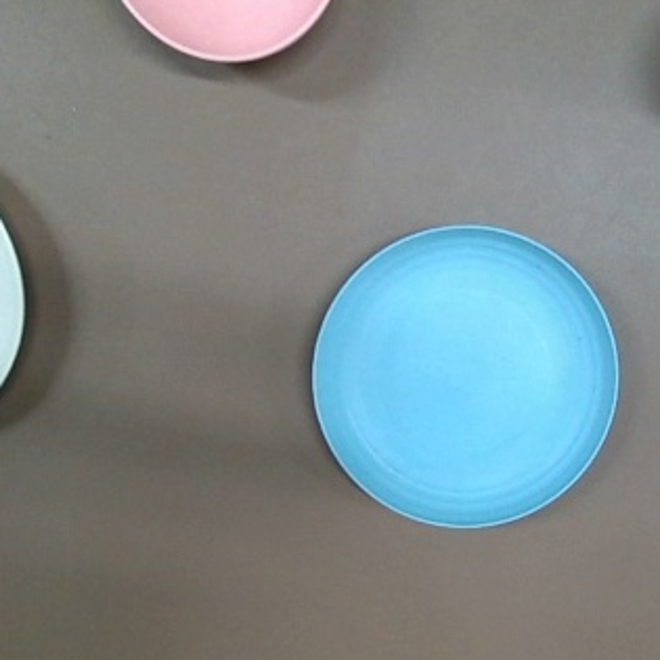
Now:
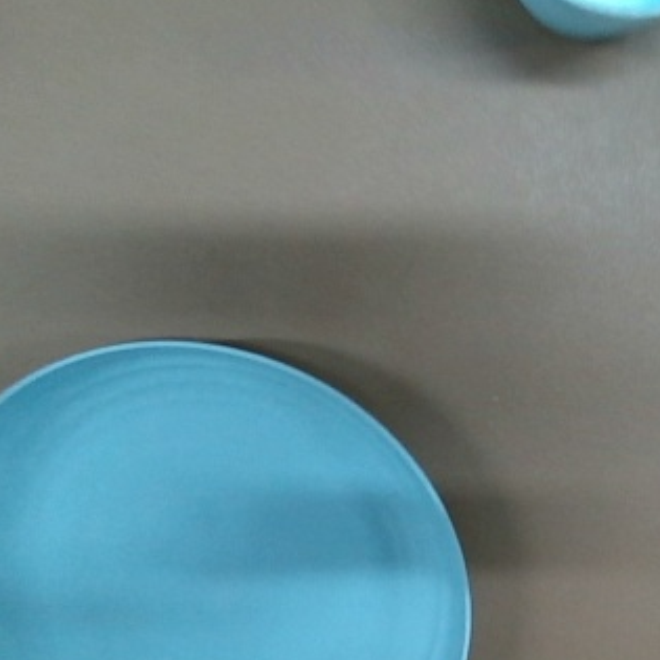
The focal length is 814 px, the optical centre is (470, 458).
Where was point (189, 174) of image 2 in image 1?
[514, 146]
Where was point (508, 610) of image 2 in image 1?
[624, 418]
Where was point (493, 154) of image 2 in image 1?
out of view
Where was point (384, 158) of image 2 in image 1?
[615, 157]
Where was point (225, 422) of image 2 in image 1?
[499, 281]
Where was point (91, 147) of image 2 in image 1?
[467, 121]
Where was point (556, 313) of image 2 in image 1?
out of view
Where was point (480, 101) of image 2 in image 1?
out of view
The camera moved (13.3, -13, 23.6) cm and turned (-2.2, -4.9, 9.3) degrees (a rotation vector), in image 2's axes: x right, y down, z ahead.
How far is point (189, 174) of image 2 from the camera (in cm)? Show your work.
In image 1: (514, 146)
Lens distortion: small
With the camera's turn undone = (514, 146) rotated by (2.2, 4.9, -9.3) degrees = (530, 99)
Shift in x = 530 - 189 = 341 px
Pixels from centre = 530 - 470 = 60 px
Depth = (focal length × move right - pixels from centre × move ahead) / shift = (814 × 13.3 - 60 × 23.6) / 341 = (10826.2 - 1416) / 341 = 9410.2 / 341 = 27.6 cm
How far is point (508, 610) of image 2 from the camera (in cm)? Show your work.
In image 1: (624, 418)
Lens distortion: small
With the camera's turn undone = (624, 418) rotated by (2.2, 4.9, -9.3) degrees = (686, 355)
Shift in y = 355 - 610 = -255 px
Pixels from centre = 355 - 458 = -103 px
Depth = (focal length × move down - pixels from centre × move ahead) / shift = (814 × (-13) - (-103) × 23.6) / (-255) = (-10582 - (-2430.8)) / (-255) = -8151.2 / (-255) = 32.0 cm
